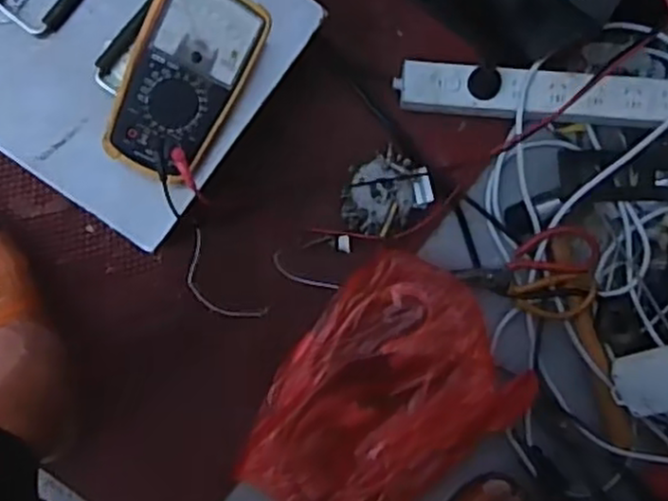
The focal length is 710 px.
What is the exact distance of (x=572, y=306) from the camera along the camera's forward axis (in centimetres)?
83.9

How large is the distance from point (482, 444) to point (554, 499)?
110 mm

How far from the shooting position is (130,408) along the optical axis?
0.77 metres

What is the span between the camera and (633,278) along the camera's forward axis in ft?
2.79

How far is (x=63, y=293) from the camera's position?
745 mm

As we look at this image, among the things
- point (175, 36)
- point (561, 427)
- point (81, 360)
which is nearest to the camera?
point (175, 36)

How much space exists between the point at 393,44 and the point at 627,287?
398mm

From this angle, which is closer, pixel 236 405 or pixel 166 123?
pixel 166 123

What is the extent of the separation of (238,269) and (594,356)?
1.401 feet

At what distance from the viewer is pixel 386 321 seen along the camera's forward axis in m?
0.77

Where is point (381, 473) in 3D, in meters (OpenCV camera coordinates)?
(0.052, 0.244, 0.801)

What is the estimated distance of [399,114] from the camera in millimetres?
803

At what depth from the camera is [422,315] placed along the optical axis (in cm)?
77.4

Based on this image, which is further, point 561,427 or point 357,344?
point 561,427

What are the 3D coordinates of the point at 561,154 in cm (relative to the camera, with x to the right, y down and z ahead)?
(26.5, -11.3, 83.0)

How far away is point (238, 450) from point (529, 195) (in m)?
0.43

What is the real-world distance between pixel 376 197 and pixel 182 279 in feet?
0.76

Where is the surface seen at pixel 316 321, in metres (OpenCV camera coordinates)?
(-0.019, 0.077, 0.784)

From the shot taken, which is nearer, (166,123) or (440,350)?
(166,123)

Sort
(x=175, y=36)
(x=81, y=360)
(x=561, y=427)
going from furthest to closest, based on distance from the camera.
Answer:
(x=561, y=427)
(x=81, y=360)
(x=175, y=36)

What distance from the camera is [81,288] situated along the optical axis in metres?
0.75

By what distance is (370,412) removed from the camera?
31.11 inches

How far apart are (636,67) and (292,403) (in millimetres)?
574
